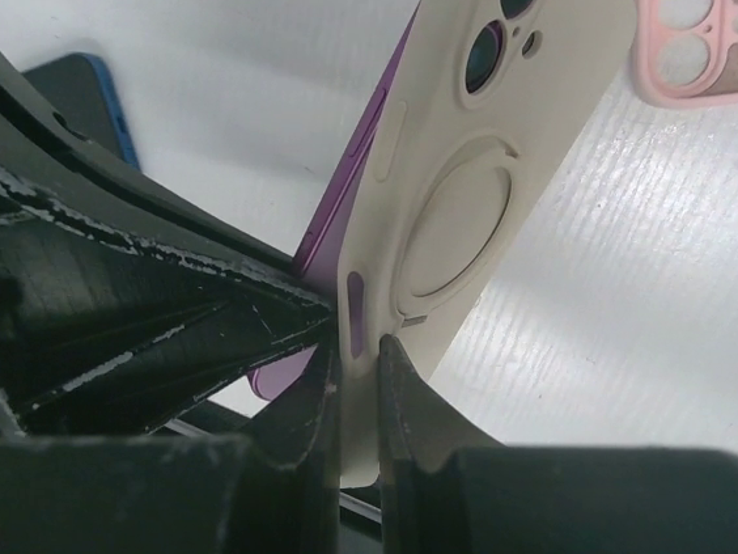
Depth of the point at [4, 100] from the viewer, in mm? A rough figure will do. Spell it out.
Ninety-eight millimetres.

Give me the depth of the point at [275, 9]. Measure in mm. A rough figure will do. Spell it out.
Two hundred seven millimetres.

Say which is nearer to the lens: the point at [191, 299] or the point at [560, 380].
The point at [191, 299].

